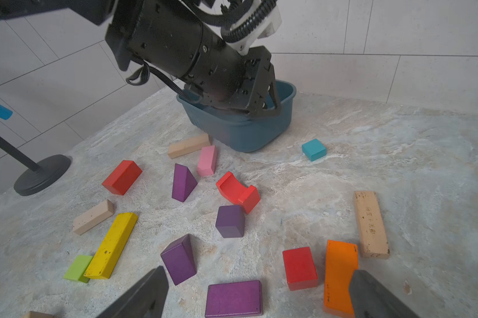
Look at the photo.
Starting from the current fingertip position, how should the arm move in the gripper frame to reach the rectangular purple wooden brick at column 234, row 300 (inches)? Reply in plain English.
Seen from the gripper's frame, the fingertips reach the rectangular purple wooden brick at column 234, row 300 by moving 1.0 inches to the left, 4.7 inches down and 2.3 inches forward.
How far are the fingers' ends from the yellow bar at column 101, row 267 (inches)? Reply in plain English.
The yellow bar at column 101, row 267 lies roughly 11.0 inches from the fingertips.
How far am I from the dark teal storage bin at column 245, row 135, measured at the fingertips (inches)? Reply in plain English.
Right now, the dark teal storage bin at column 245, row 135 is 9.2 inches from the gripper tips.
